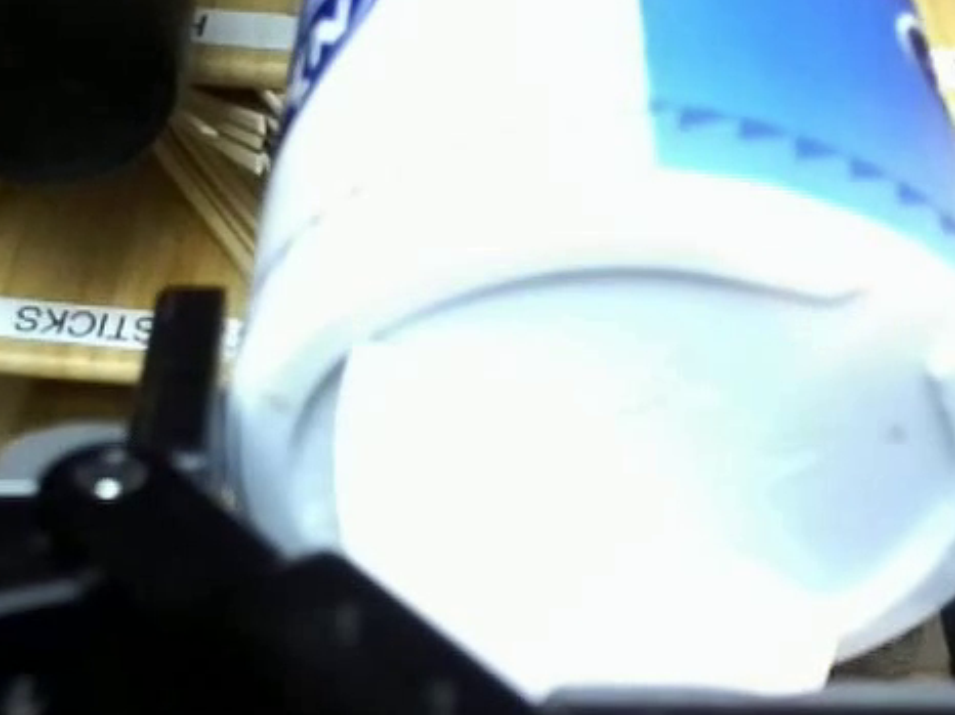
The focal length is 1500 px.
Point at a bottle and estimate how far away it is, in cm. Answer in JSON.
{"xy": [634, 386], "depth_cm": 13.4}
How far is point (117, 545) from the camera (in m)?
0.11
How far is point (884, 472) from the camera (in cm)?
13.8
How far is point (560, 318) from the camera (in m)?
0.13
